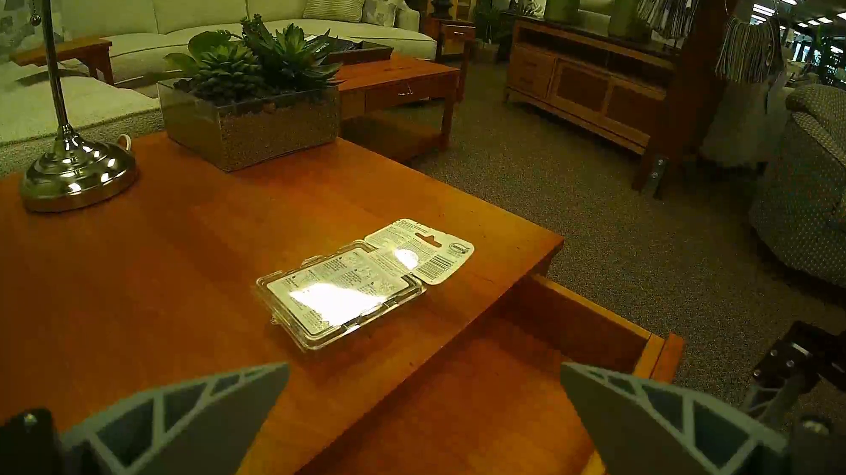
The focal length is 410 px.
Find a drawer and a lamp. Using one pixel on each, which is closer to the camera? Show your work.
Drawer: at (532, 68), depth ≈ 301.7 cm
Lamp: at (98, 173), depth ≈ 44.0 cm
Compare the depths: 44.0 < 301.7
Closer to the camera: lamp
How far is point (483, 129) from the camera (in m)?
2.717
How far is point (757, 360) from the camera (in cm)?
122.3
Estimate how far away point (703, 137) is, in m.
2.387
